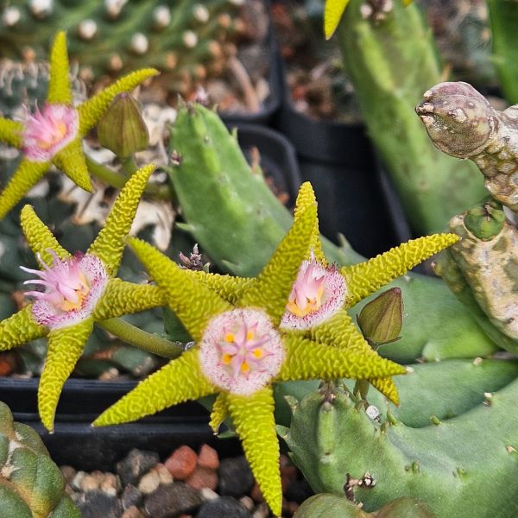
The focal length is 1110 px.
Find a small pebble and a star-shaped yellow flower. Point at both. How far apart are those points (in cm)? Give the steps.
Small pebble: pixel (135, 465), depth ~ 24.9 cm
Star-shaped yellow flower: pixel (243, 351), depth ~ 19.3 cm
Offset across the image ~ 3.9 cm
Depth offset = 24.9 - 19.3 = 5.6 cm
Total distance = sqrt(offset across the image**2 + depth offset**2) = sqrt(3.9**2 + 5.6**2) = 6.8 cm
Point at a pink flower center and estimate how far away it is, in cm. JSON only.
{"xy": [241, 350], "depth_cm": 19.2}
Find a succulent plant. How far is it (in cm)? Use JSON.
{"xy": [262, 226], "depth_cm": 25.0}
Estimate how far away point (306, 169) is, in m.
0.358
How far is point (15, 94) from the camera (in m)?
0.283
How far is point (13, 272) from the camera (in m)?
0.264
